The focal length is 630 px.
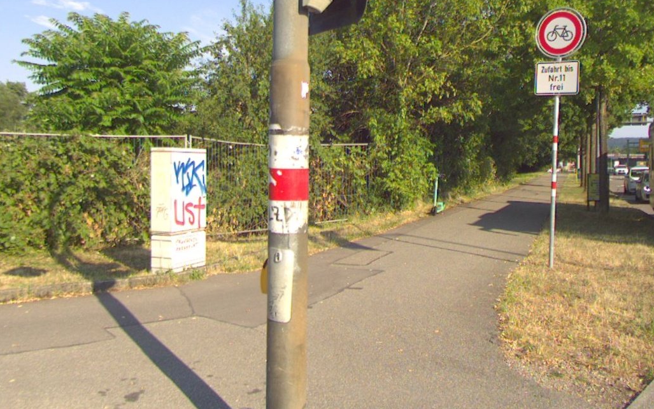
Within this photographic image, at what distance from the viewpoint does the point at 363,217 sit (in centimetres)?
1443

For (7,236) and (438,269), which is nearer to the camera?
(438,269)

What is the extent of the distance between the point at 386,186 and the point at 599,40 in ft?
20.7

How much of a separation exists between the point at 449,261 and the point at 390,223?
16.0ft

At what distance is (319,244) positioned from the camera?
10.7 meters

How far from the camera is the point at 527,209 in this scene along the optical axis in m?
20.1

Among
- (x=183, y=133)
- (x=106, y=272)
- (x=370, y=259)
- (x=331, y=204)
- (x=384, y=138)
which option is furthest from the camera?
(x=384, y=138)

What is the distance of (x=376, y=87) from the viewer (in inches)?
730

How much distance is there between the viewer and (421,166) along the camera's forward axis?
61.2 feet

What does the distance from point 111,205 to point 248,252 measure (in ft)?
10.9

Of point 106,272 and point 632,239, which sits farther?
point 632,239

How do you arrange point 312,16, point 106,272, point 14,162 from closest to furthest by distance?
1. point 312,16
2. point 106,272
3. point 14,162

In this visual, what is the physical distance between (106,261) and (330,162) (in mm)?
8043

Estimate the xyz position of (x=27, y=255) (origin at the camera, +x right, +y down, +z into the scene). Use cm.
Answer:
(-460, 75, 960)

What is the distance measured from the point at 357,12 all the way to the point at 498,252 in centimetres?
787

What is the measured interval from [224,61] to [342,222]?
4630mm

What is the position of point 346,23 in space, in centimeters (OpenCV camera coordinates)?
(10, -89, 320)

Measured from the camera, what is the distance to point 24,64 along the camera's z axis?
11.8 meters

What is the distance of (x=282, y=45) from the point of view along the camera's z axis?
12963mm

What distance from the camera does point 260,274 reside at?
793cm

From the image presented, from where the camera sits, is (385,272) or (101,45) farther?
(101,45)

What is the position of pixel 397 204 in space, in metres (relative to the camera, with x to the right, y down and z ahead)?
(1.81, -0.02, 16.33)

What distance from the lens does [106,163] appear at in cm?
1020
